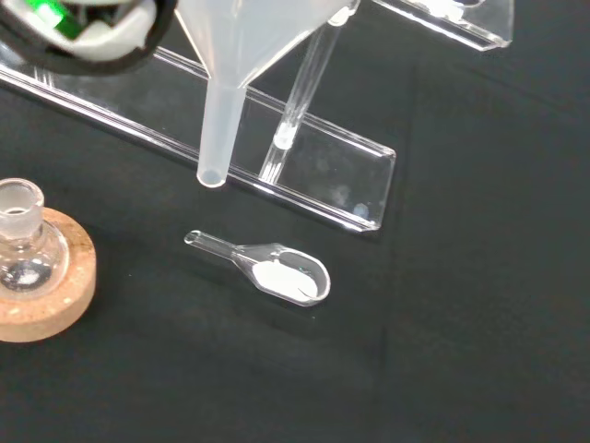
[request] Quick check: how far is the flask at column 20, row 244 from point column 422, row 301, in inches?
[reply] 11.3 in
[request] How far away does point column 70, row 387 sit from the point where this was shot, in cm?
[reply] 33.1 cm
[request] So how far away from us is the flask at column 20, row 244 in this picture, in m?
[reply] 0.306 m
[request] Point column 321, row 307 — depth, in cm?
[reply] 41.0 cm
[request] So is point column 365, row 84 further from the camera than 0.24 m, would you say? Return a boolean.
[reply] true
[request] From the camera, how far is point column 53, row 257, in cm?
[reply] 32.8 cm
